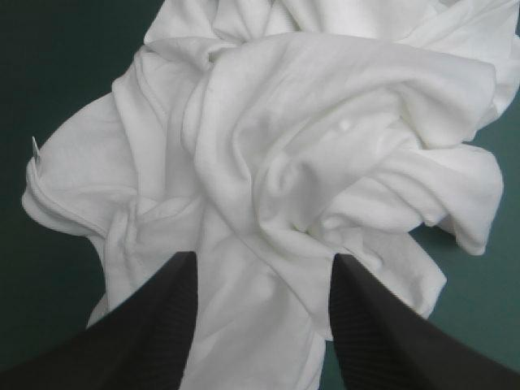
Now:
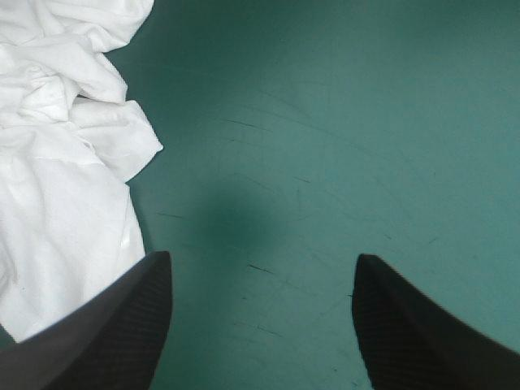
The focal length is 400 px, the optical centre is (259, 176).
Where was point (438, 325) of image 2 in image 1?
on the gripper
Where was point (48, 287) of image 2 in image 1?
out of view
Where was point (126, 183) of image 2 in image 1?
out of view
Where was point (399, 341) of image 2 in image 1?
on the gripper
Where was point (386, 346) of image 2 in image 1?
on the gripper
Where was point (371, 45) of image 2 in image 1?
out of view
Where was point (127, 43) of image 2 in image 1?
out of view
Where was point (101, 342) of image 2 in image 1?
on the gripper
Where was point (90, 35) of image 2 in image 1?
out of view
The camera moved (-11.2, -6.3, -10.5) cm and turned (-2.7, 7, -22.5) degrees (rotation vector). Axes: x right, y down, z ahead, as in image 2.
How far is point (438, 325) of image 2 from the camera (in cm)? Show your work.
Match in image 1: it moves with the camera, so can't triangulate
Depth ≈ 8.2 cm
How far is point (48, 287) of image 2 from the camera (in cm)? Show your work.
Match in image 1: out of view, so can't triangulate
Depth ≈ 28.4 cm
